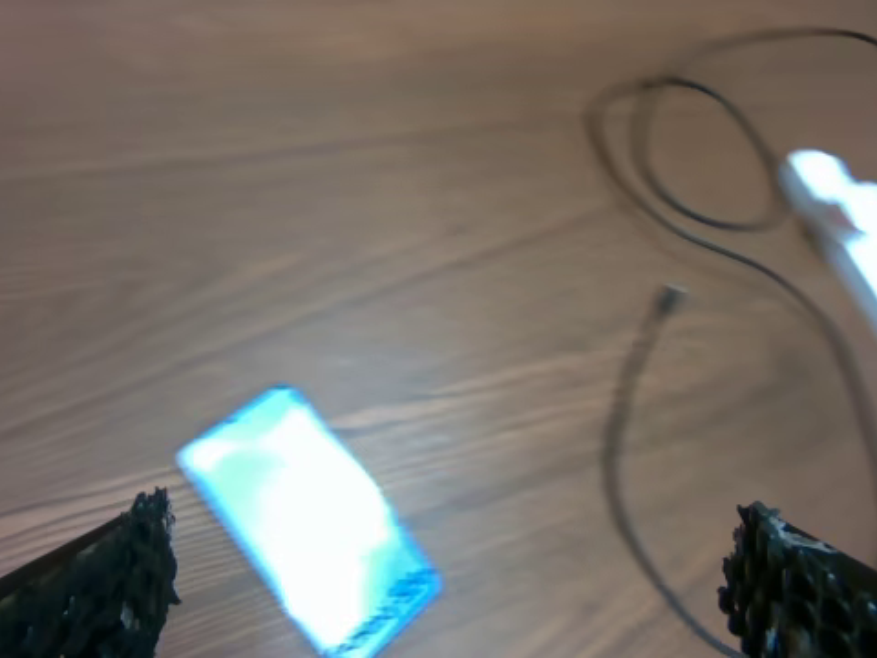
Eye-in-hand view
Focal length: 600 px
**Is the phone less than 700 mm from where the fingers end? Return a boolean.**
true

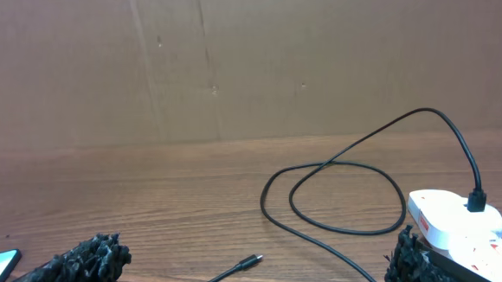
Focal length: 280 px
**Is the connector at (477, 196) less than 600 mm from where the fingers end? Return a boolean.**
true

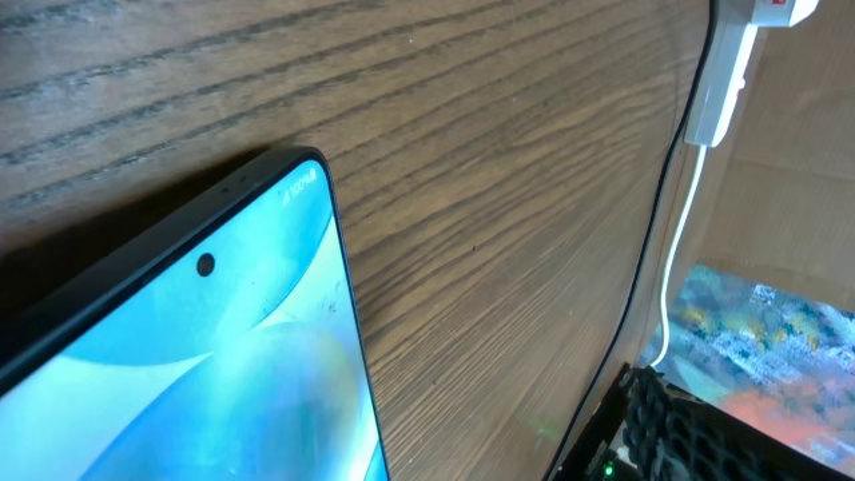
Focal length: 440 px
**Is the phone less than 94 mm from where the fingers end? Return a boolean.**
true

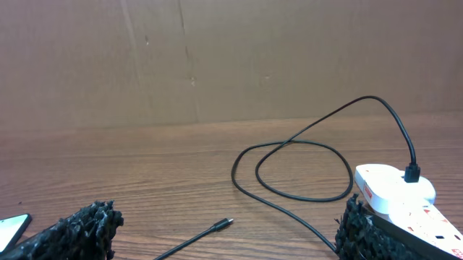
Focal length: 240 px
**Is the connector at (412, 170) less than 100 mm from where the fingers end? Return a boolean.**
false

